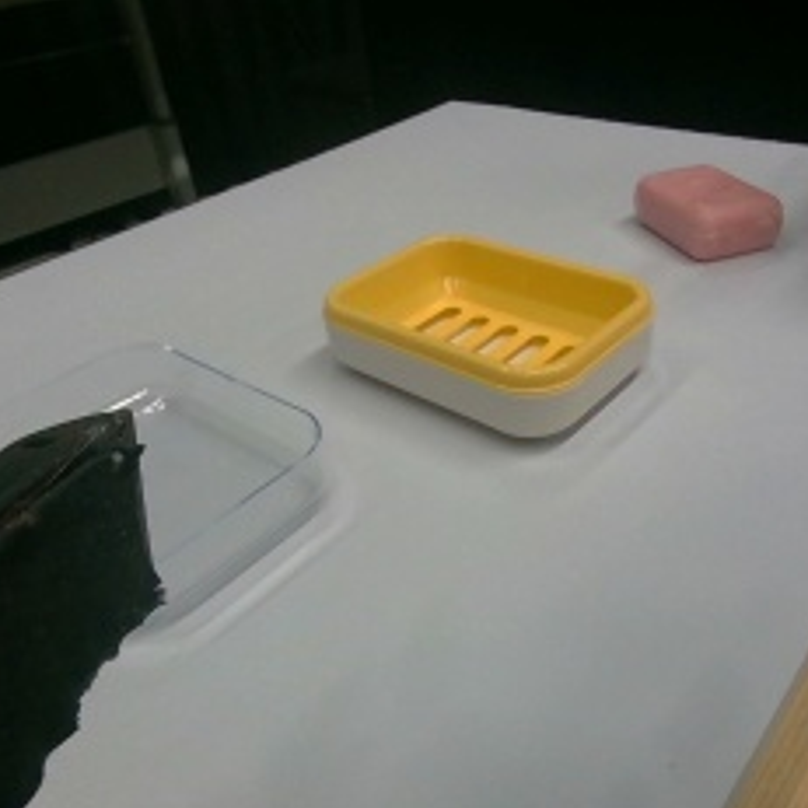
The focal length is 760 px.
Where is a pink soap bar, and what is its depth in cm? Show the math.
Position in the image: (708, 211)
Endpoints: (638, 213), (781, 213)
Apparent span = 781 − 638 = 143 px
Actual span ≈ 8.0 cm
Depth = focal length × actual span / apparent span = 760 × 8.0 / 143 = 42.5 cm
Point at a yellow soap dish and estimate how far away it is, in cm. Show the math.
Position in the image: (487, 327)
Endpoints: (331, 293), (631, 373)
Apparent span = √((631 − 331)² + (373 − 293)²) = 310 px
Actual span ≈ 13.7 cm
Depth = focal length × actual span / apparent span = 760 × 13.7 / 310 = 33.6 cm
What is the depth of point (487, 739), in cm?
20.0
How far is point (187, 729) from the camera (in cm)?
21.1
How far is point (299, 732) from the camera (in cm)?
20.7
